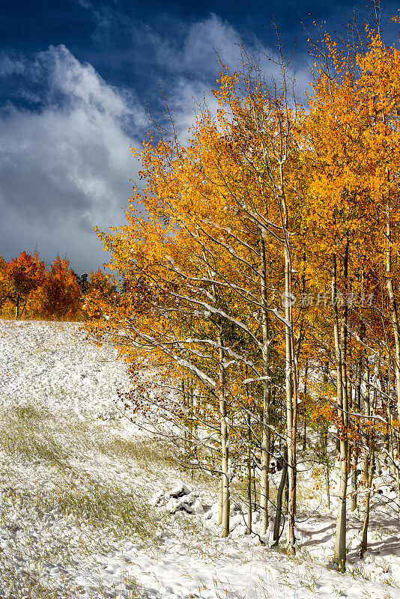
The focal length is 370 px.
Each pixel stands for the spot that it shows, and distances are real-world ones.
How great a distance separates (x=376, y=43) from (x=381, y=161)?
2.17m

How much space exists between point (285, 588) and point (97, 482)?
24.2 feet

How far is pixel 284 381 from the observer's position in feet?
28.9

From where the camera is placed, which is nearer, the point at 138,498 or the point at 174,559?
the point at 174,559

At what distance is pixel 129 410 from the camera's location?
63.9ft

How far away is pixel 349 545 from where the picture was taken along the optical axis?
9.79 meters

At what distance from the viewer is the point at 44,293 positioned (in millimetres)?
47156

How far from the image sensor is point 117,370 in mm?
25062

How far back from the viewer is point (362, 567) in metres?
7.34

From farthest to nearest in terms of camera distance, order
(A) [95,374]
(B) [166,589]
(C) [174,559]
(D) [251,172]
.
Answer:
(A) [95,374] > (D) [251,172] > (C) [174,559] > (B) [166,589]

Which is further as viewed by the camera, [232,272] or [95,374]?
[95,374]

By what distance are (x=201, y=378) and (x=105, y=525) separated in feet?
11.7

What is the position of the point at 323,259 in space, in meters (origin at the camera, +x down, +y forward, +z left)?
(-0.90, 8.27, -2.76)

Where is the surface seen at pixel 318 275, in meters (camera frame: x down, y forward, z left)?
(-0.55, 8.62, -2.78)

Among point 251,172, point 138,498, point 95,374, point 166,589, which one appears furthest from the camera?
point 95,374

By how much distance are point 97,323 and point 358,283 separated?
20.3ft

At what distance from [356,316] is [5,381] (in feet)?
63.1

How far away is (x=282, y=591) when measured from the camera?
444 centimetres

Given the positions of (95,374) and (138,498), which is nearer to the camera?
(138,498)

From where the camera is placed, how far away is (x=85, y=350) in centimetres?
2770

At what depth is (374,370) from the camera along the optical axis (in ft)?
34.0

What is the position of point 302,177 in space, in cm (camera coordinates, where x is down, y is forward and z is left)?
(-255, 768, -213)

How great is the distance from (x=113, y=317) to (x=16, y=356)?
61.4 ft
